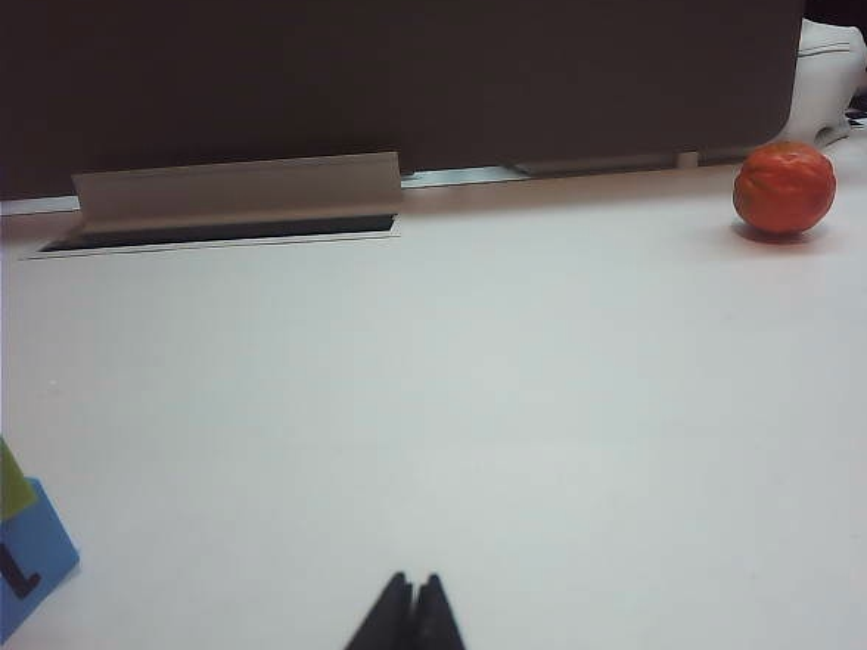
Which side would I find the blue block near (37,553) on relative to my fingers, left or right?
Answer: left
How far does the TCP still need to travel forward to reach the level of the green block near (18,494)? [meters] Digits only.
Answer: 0.135
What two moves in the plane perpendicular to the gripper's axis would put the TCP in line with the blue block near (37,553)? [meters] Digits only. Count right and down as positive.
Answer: [-0.185, 0.148]
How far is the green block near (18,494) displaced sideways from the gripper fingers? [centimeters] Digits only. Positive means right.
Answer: -18.2
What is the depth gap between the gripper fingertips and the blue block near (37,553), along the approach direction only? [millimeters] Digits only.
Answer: 133
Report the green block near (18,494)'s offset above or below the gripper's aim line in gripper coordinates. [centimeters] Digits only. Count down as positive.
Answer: 11.5
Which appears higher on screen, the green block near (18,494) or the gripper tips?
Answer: the green block near (18,494)
